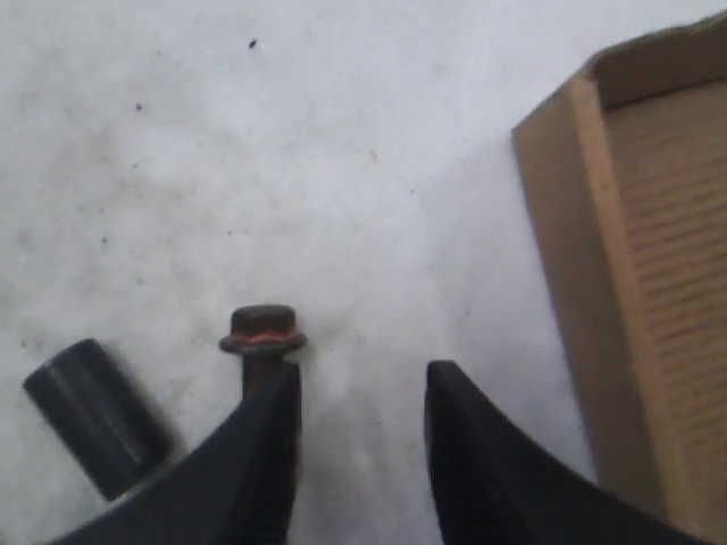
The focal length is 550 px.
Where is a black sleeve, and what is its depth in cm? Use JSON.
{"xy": [98, 414], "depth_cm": 12.7}
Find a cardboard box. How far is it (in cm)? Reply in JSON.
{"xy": [568, 260], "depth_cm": 13.1}
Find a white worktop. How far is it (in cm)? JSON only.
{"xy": [285, 136], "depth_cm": 14.7}
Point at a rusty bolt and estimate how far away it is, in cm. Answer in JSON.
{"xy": [264, 330], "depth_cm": 13.0}
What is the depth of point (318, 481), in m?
0.146
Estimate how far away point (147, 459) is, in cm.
12.8
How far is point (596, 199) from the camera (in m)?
0.112
